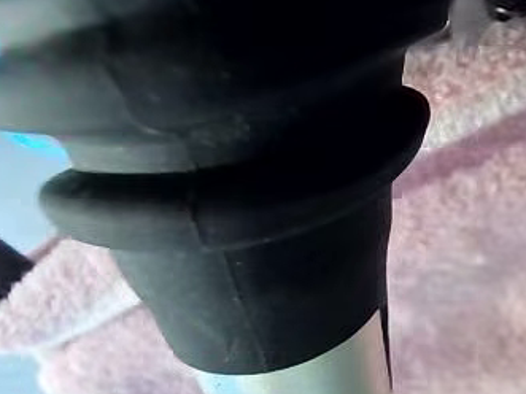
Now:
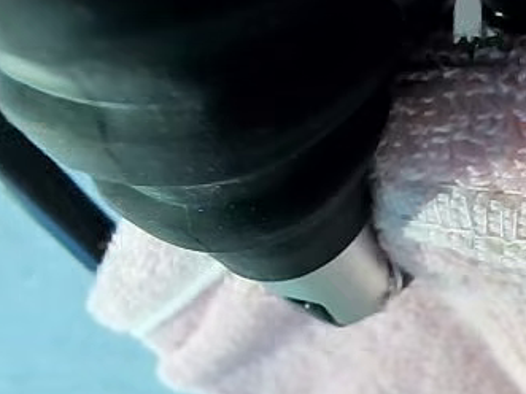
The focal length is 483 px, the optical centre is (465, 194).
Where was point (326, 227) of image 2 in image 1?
on the gripper
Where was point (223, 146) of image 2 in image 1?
on the gripper
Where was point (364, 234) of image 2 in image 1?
on the gripper
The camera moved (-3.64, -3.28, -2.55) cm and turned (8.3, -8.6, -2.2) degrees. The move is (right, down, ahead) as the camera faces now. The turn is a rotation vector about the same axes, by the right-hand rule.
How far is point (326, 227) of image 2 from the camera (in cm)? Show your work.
Match in image 1: it moves with the camera, so can't triangulate
Depth: about 6.6 cm
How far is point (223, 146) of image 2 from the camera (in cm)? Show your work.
Match in image 1: it moves with the camera, so can't triangulate
Depth: about 5.6 cm
